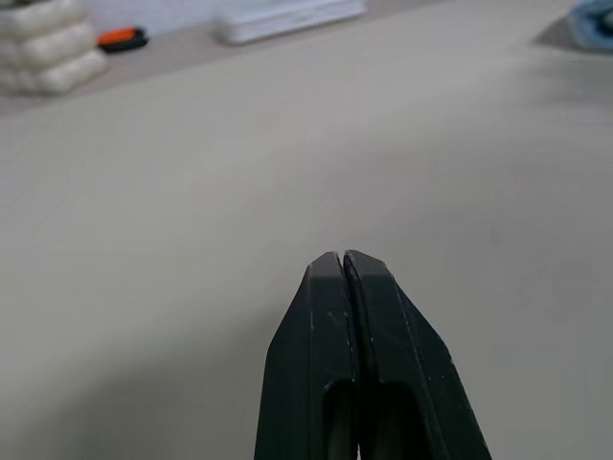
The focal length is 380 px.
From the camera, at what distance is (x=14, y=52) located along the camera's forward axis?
36.9 cm

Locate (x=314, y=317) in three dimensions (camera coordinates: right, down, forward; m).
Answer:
(0.001, 0.016, 0.069)

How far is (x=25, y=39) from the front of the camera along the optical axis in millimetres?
361

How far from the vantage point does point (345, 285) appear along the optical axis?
7.7 centimetres

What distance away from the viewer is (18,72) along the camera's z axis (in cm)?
38.3

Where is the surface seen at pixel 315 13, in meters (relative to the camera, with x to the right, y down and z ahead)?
(0.012, -0.277, 0.476)

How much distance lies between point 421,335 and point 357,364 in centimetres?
1.3

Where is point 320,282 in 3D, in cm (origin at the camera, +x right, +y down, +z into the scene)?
(0.3, 1.0, 7.8)

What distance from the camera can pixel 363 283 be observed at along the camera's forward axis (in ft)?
0.243

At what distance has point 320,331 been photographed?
66 mm

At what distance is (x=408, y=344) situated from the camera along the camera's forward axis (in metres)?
0.063

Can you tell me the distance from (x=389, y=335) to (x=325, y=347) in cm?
1.1

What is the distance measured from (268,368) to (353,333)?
0.053 ft

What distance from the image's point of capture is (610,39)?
306 mm

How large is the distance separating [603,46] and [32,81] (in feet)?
1.758

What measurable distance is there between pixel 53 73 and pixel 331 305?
1.455 feet

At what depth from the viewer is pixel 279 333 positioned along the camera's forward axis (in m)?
0.067
